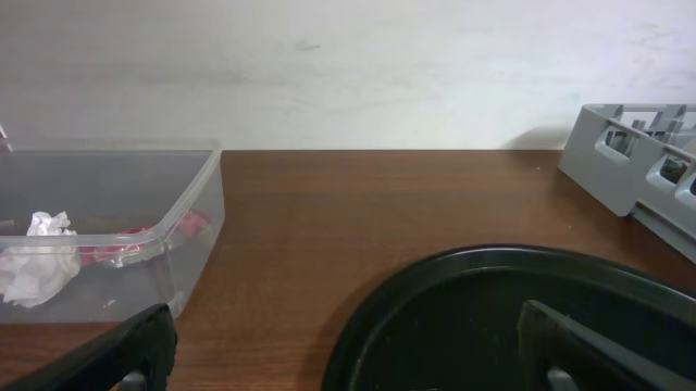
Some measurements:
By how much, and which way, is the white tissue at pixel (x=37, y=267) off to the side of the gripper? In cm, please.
22.5 cm to the left, more or less.
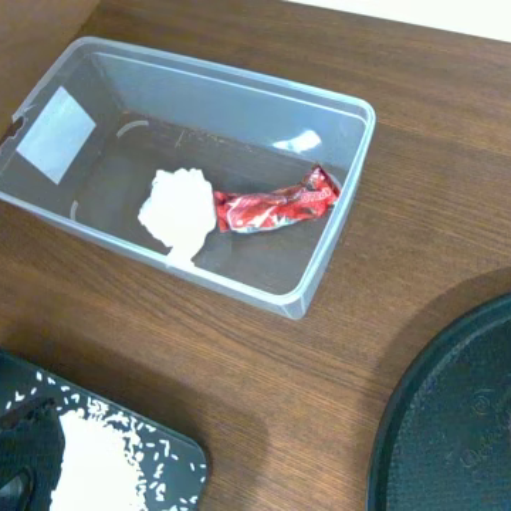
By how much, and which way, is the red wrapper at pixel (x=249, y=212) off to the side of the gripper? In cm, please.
3.9 cm to the left, more or less.
